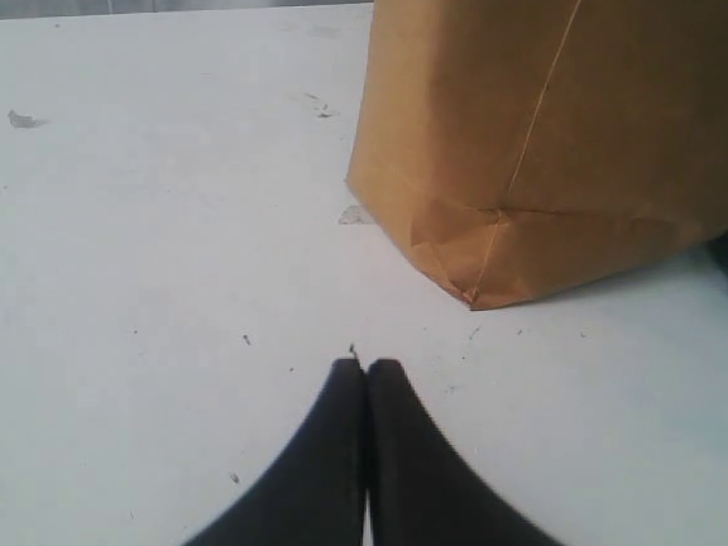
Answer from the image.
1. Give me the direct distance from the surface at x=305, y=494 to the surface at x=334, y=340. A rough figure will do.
About 250 millimetres.
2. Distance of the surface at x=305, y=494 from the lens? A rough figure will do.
About 74 millimetres.
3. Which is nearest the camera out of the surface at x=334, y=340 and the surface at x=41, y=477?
The surface at x=41, y=477.
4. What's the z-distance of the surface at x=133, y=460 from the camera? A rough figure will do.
About 263 millimetres.
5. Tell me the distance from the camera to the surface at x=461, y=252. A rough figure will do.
About 342 millimetres.
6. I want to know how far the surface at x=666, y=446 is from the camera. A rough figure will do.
About 298 millimetres.
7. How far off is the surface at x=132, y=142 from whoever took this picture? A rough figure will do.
About 446 millimetres.
